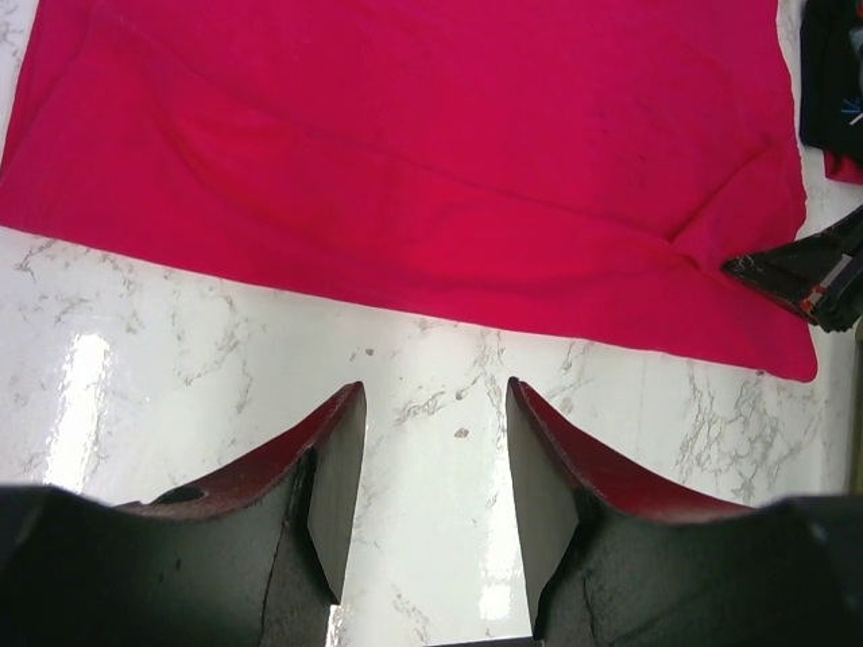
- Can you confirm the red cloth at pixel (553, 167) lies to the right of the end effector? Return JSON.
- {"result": true}
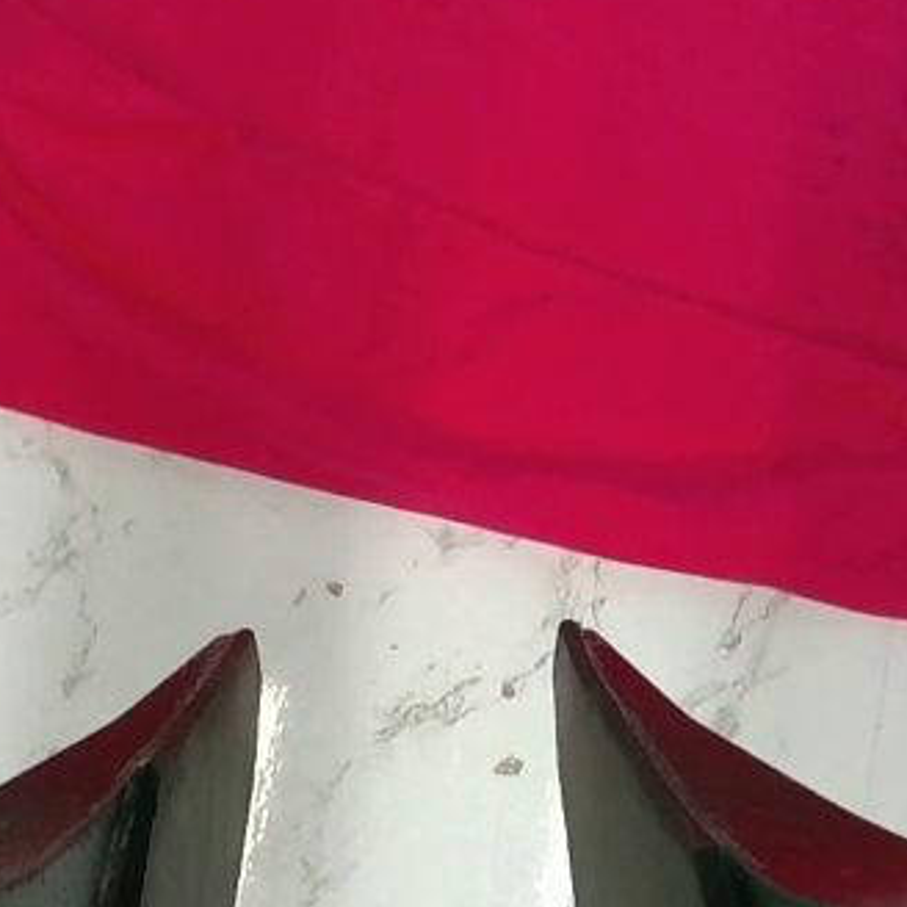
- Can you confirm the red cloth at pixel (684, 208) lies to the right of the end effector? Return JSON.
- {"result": true}
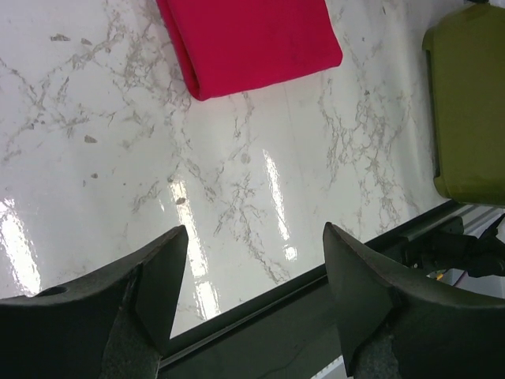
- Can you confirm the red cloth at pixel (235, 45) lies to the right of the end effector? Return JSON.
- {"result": false}
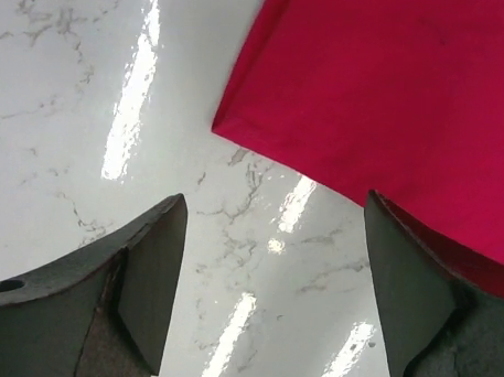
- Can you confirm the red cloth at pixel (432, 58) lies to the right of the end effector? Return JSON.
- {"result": true}
